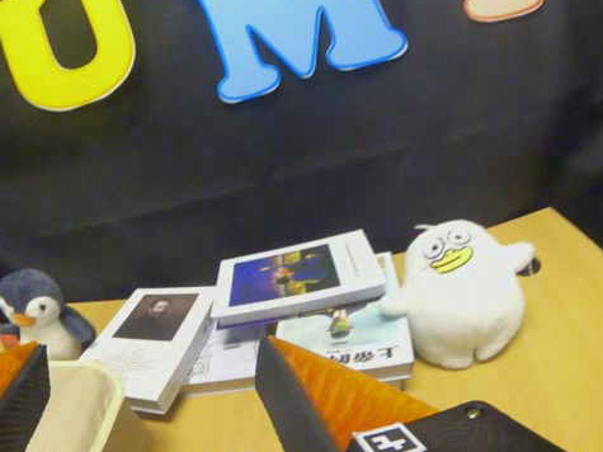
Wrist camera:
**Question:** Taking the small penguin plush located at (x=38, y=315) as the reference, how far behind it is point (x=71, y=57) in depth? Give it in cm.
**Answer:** About 15.6 cm

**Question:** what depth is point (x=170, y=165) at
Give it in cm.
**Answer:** About 77.3 cm

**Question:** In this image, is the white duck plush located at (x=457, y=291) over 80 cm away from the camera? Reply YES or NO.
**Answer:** NO

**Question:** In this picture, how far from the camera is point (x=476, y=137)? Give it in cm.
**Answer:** About 73.3 cm

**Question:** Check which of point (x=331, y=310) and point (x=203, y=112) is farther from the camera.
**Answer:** Point (x=203, y=112)

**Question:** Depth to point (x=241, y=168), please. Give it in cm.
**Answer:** About 77.5 cm

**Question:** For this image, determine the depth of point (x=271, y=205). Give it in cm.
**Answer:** About 80.7 cm

